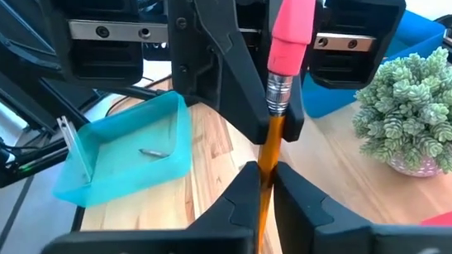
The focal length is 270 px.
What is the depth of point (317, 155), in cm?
42.6
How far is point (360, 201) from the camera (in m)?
0.356
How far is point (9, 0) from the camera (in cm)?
220.9
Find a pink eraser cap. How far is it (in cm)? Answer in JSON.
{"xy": [293, 22], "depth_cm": 8.0}
